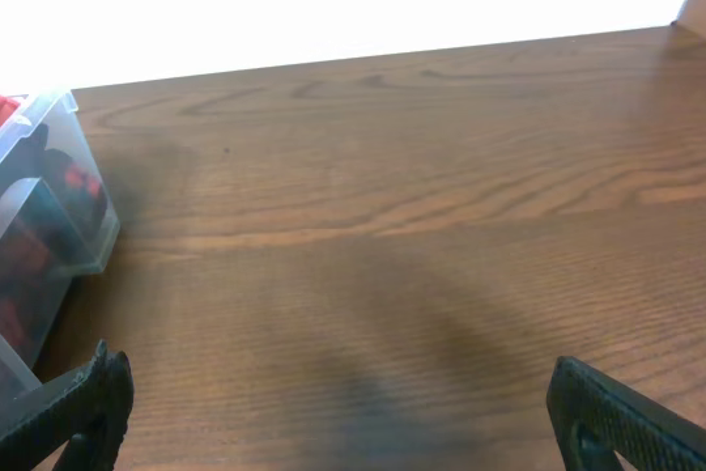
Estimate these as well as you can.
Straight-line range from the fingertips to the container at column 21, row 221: 10 inches.
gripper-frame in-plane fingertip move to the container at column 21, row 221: Left by 8 inches; down by 1 inch.
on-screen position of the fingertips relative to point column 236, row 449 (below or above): Above.
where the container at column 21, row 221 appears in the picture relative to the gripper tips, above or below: Above.
